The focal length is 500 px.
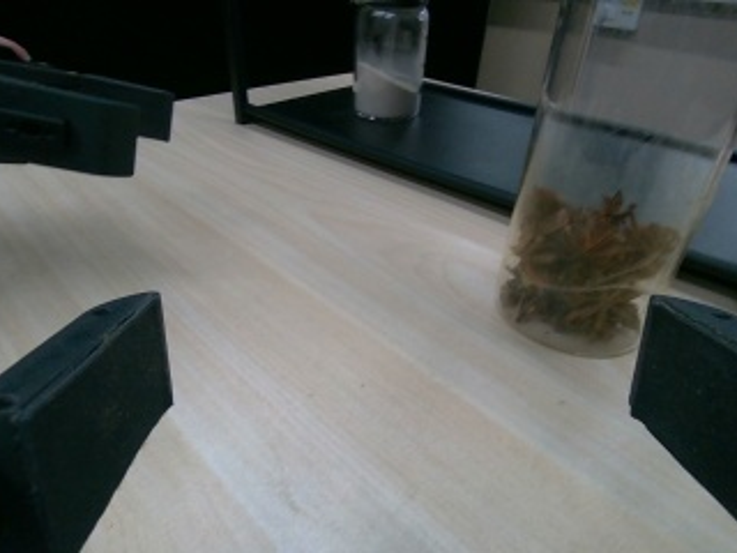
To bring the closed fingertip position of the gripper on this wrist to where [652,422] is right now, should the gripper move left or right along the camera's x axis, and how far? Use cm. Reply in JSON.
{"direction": "right", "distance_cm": 4.7}

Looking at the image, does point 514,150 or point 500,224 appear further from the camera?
point 514,150

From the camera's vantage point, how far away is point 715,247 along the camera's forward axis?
0.859 ft

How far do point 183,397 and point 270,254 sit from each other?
0.100 meters

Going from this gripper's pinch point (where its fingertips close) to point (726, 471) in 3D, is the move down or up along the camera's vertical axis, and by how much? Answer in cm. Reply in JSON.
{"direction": "down", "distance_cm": 2.3}

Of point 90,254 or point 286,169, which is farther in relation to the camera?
point 286,169

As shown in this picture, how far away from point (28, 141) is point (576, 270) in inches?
7.31

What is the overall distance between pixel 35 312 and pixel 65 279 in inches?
0.99

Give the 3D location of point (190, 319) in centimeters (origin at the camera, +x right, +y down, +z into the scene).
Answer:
(-7.5, 1.8, 20.9)

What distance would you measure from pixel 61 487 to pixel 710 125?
0.611ft

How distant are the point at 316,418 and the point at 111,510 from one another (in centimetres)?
6.5

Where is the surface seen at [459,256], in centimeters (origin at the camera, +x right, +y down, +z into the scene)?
(4.7, -1.0, 26.3)

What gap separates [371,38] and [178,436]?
34.2 centimetres

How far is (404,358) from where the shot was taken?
19.6 cm

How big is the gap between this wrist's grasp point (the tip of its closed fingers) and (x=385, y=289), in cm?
12.1

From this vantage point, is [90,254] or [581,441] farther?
[90,254]

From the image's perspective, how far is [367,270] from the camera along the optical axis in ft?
0.810

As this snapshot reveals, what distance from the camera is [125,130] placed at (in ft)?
0.493

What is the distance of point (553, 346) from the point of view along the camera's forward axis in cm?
20.4

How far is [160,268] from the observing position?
24.0 cm

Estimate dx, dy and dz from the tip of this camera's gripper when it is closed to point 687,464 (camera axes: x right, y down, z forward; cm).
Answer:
(4.8, 2.4, -2.9)

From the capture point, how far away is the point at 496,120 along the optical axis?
44.6 centimetres

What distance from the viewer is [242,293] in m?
0.226

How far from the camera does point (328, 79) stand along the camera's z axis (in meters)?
0.581

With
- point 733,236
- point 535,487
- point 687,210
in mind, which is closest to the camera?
point 535,487

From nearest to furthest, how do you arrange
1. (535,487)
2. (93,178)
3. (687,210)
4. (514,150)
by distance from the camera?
(535,487), (687,210), (93,178), (514,150)

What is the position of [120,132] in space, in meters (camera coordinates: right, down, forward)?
(-0.075, -0.044, 0.149)
